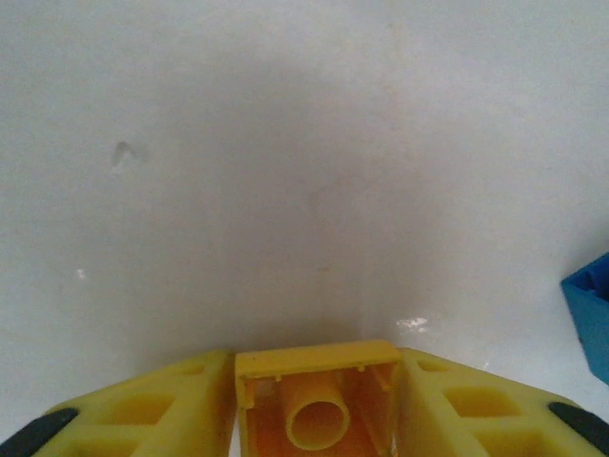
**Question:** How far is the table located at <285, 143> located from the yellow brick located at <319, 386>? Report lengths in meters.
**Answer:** It's about 0.052 metres.

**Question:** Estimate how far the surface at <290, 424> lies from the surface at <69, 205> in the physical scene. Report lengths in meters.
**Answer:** Roughly 0.064 metres.

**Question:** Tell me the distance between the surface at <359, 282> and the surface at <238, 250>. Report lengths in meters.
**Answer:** Approximately 0.031 metres.

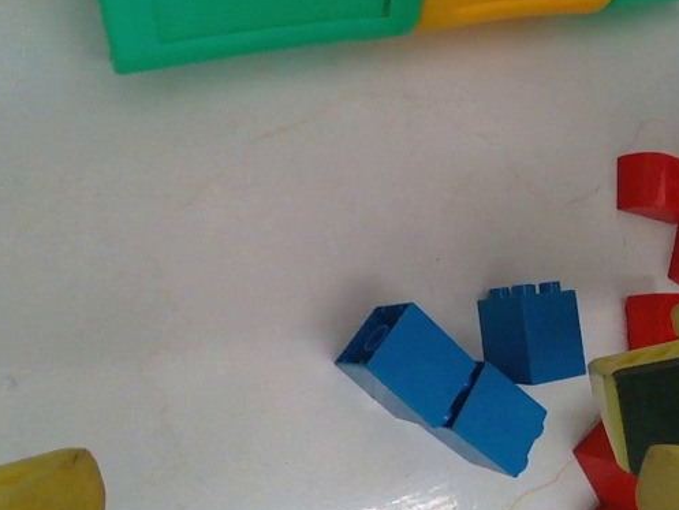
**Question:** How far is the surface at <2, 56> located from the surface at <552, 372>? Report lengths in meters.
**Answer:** It's about 0.244 metres.

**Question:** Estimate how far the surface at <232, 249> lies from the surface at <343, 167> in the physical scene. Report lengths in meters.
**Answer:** Roughly 0.062 metres.

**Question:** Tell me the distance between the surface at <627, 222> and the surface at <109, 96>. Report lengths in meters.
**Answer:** Approximately 0.271 metres.

